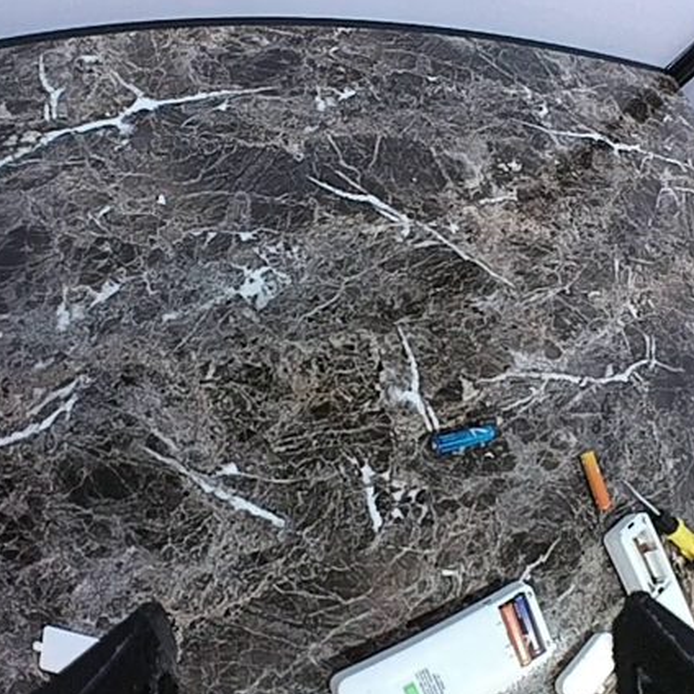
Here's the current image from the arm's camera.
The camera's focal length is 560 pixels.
Input: From the wrist camera's view, which side of the orange battery at column 588, row 459 faces toward the gripper: left or right?
Output: left
Input: Which way should I slide the crop box to centre the orange battery at column 588, row 459, right or left?
Output: right
